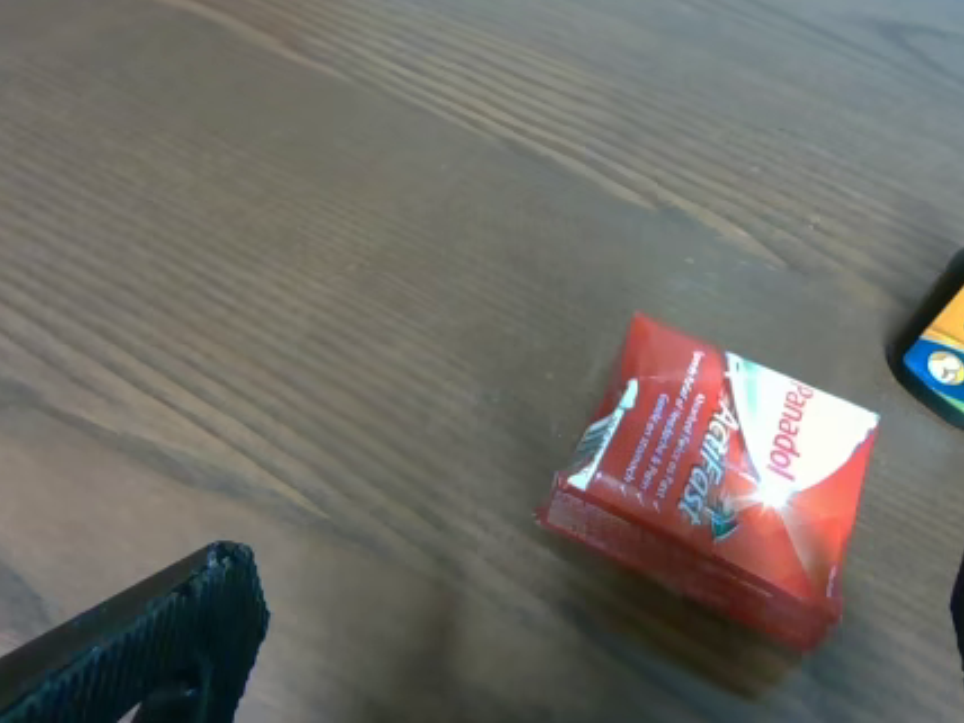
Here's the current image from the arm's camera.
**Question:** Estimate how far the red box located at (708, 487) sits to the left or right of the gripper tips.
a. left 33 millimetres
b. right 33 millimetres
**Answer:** b

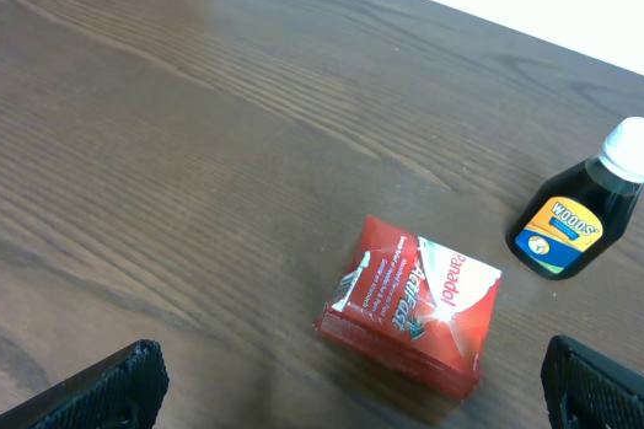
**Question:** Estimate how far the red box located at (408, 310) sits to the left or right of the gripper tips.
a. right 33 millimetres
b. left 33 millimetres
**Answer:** a

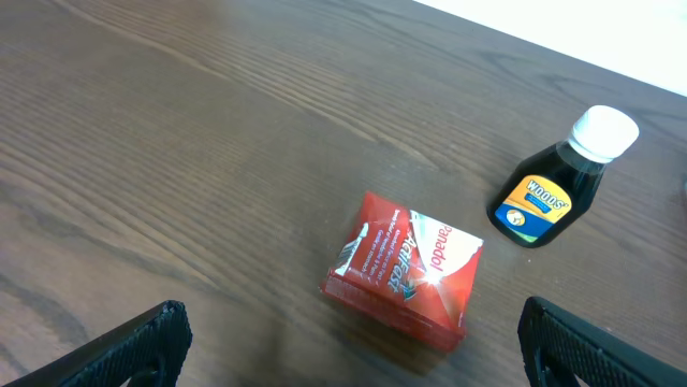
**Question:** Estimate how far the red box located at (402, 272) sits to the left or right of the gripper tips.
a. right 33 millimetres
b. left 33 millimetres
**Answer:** a

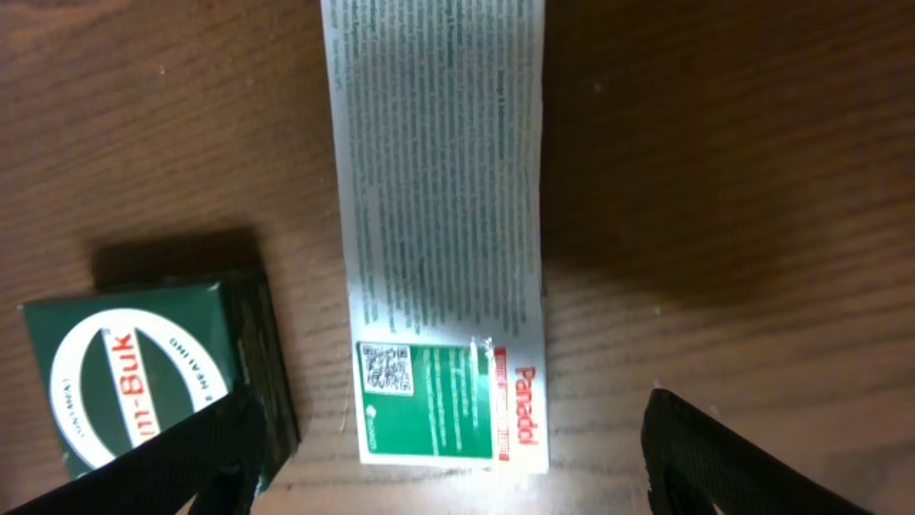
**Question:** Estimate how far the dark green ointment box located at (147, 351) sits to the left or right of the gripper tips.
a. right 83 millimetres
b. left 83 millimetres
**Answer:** b

